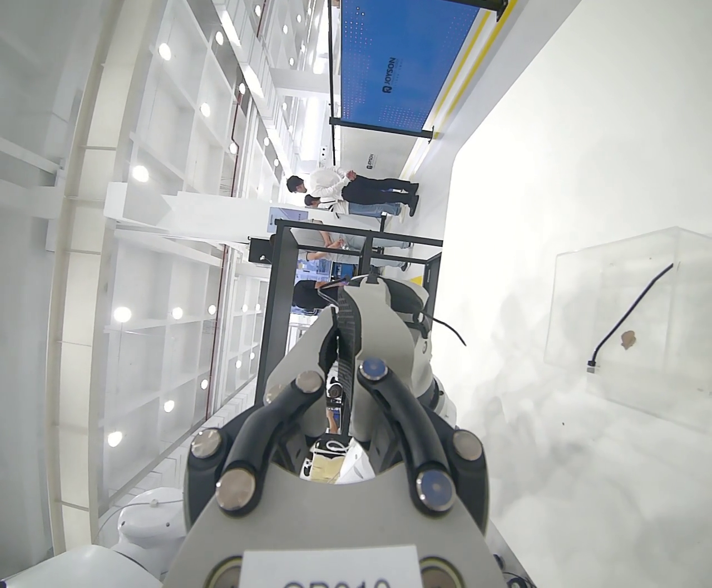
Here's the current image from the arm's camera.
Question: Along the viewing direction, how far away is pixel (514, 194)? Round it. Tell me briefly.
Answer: Roughly 0.4 m.

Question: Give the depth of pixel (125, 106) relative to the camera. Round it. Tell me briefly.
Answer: Around 3.6 m.

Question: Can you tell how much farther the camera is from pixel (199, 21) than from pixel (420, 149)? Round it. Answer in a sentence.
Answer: Pixel (199, 21) is 0.7 m farther back.

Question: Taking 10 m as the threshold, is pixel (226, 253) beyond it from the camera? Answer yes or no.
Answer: no

